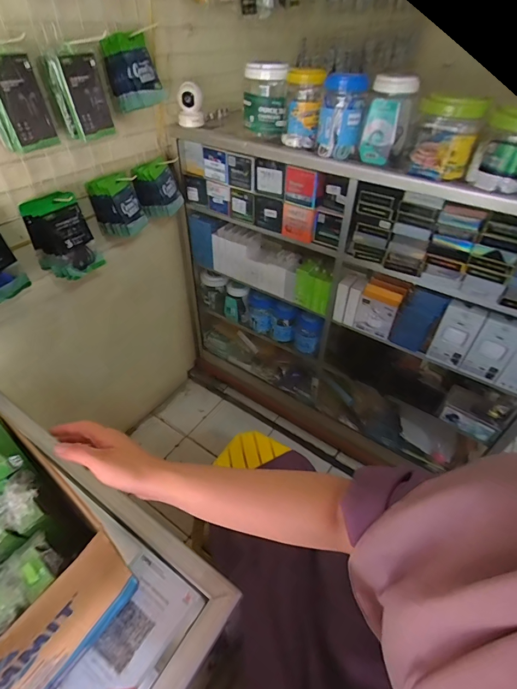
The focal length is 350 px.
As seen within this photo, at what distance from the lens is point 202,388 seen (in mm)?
1922

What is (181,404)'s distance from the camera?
1.920m

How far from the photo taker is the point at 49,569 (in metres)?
0.328

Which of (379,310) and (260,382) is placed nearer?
(379,310)

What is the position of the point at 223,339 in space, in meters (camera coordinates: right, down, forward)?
(-0.161, -0.022, 1.650)

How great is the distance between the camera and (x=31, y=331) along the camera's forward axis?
116.6 cm

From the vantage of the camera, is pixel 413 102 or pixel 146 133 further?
pixel 146 133

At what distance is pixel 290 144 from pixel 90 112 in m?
0.501

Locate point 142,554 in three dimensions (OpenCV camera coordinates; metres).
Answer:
(-0.160, 0.290, 0.490)

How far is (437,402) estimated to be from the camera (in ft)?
3.793

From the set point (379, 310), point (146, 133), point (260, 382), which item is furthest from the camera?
point (260, 382)

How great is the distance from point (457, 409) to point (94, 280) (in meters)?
1.270

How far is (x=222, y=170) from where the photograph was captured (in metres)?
1.101

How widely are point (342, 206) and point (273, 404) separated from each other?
3.275ft

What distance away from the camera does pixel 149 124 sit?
111.7 cm

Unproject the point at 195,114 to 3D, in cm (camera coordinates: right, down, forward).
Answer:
(-19.5, -71.6, 110.3)

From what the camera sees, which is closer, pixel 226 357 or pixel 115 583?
pixel 115 583

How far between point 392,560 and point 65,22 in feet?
3.970

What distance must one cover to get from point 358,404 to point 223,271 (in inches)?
28.31

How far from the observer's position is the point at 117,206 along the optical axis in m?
0.995

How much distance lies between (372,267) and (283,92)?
516mm

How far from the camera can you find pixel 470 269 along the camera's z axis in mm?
758

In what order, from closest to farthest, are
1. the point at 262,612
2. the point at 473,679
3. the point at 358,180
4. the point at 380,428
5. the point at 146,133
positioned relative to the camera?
the point at 473,679
the point at 262,612
the point at 358,180
the point at 146,133
the point at 380,428
